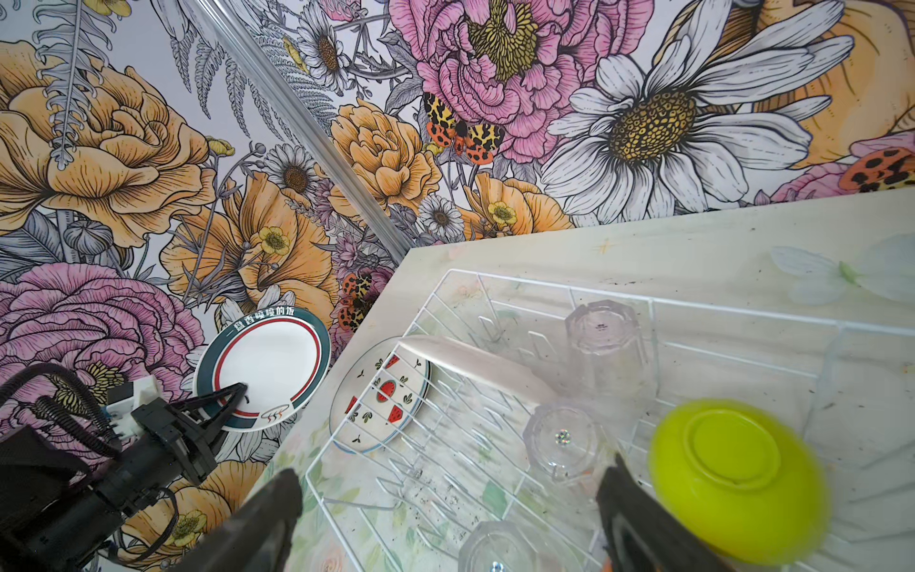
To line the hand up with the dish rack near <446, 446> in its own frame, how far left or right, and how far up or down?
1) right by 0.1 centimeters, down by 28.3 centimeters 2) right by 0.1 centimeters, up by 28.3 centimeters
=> 1
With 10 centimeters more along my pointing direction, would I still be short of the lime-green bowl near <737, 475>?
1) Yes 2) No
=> 2
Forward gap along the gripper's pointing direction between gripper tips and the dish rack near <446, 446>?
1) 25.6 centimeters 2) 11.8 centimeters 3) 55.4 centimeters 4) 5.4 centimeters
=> 1
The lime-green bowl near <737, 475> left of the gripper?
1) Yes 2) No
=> 2
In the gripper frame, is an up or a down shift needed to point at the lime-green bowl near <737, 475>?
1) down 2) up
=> 1
